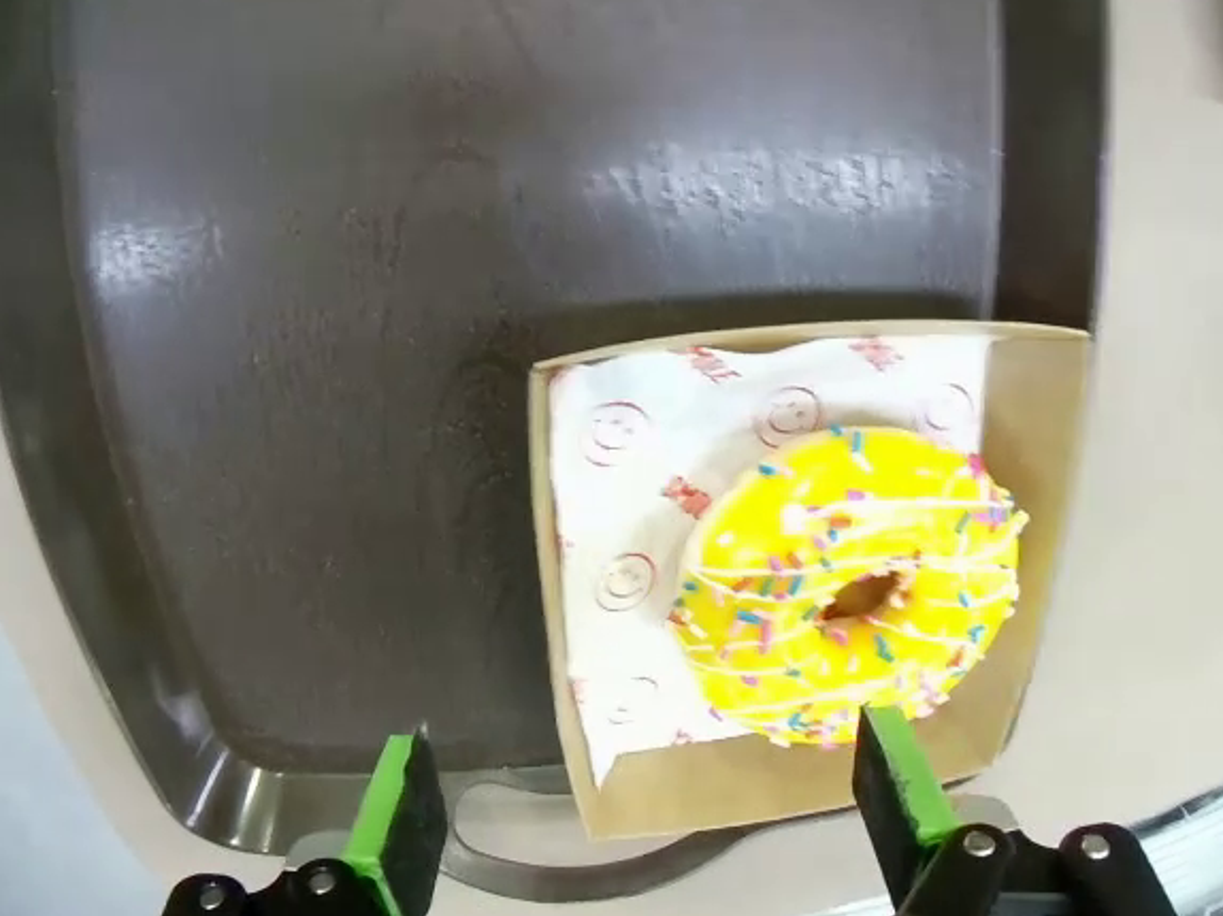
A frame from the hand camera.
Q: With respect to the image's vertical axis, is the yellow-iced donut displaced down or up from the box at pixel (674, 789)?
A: up
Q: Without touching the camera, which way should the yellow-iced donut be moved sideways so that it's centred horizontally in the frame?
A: left
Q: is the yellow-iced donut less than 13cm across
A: yes
